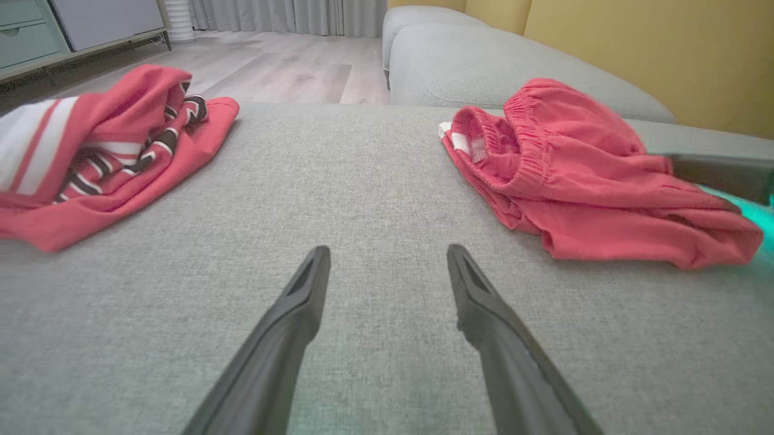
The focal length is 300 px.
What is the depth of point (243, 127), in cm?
29.2
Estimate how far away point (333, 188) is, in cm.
21.0
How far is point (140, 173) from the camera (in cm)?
19.9
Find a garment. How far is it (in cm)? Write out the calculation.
Pixel: (580, 181)
Edges: (465, 106), (706, 266)
Span in the image = √((706 − 465)² + (266 − 106)²) = 289 px
Physical span ≈ 17.6 cm
Distance = focal length × physical span / span in the image = 300 × 17.6 / 289 = 18.3 cm
